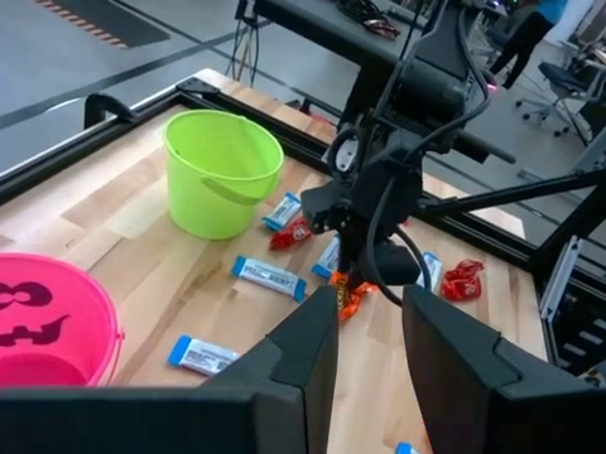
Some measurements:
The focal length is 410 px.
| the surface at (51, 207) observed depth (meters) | 0.506 |
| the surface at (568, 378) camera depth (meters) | 0.057 |
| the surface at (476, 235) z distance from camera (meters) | 0.734 |
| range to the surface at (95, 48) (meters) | 2.563 |
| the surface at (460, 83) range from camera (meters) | 0.381 |
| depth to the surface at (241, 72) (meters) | 1.294 |
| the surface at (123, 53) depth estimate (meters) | 2.618 |
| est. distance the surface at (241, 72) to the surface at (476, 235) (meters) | 0.906 |
